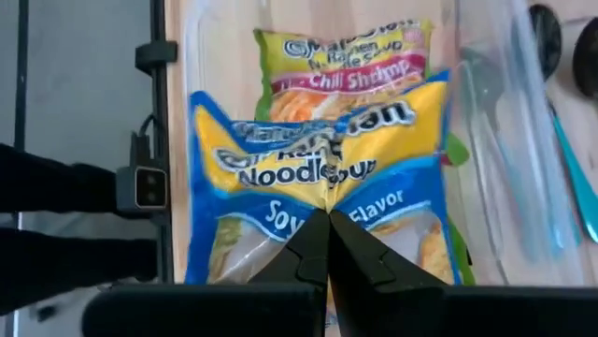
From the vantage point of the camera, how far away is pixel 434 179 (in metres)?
0.12

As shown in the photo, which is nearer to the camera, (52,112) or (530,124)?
(530,124)

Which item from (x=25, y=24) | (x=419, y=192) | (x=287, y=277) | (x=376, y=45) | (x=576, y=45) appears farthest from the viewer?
(x=25, y=24)

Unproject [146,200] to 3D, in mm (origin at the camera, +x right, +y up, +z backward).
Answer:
(-163, -33, -321)

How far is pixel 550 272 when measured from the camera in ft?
0.84

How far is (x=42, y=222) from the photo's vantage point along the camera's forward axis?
4.630ft

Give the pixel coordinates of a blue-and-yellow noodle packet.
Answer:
(318, 159)

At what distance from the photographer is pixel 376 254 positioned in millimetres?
71

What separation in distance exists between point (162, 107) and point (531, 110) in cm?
39.7

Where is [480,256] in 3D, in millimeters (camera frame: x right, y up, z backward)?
(163, -78, -270)

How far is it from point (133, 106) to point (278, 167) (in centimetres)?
156.1

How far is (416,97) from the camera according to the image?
0.404ft

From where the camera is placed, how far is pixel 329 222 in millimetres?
93

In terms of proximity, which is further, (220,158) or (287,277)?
(220,158)

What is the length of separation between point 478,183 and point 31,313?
1.93m

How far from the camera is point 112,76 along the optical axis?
1482 millimetres

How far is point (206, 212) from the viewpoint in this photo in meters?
0.12
